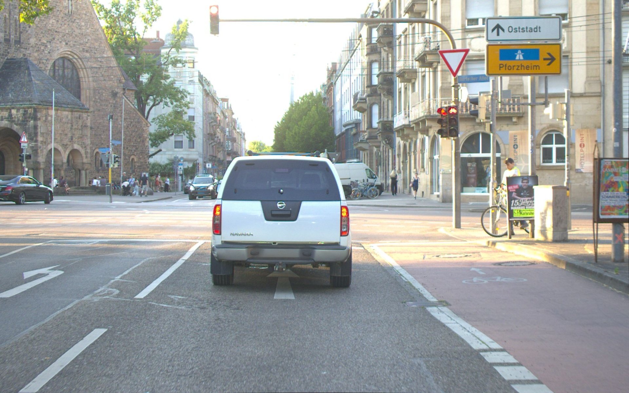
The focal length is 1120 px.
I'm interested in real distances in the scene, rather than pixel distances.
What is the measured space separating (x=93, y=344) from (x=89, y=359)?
0.74 metres

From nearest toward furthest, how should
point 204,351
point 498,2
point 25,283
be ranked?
point 204,351 < point 25,283 < point 498,2

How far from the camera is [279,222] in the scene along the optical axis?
1404 cm

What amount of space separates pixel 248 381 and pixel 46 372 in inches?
60.6

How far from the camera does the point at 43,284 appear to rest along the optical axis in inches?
597

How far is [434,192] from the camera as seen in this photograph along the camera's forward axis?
221 ft

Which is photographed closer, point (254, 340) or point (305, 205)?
point (254, 340)

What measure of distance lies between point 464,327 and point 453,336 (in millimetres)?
746

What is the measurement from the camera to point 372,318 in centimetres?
1207

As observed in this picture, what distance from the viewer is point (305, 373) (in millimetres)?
8518

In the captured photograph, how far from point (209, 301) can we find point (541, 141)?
155ft

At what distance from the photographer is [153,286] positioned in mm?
14842

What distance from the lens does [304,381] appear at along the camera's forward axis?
324 inches

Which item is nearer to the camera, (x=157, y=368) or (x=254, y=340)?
(x=157, y=368)

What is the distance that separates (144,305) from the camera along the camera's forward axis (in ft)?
41.8

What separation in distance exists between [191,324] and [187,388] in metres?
3.57

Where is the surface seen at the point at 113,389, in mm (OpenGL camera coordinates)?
(-1386, -1361, -7814)

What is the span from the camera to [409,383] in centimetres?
818

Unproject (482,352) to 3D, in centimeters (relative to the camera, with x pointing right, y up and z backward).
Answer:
(144, -135, -955)

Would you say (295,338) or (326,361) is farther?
(295,338)

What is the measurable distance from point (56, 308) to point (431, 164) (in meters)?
57.6

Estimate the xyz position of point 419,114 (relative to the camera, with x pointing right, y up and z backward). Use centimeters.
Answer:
(673, 487, -7040)

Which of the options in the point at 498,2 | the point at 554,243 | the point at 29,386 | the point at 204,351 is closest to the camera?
the point at 29,386
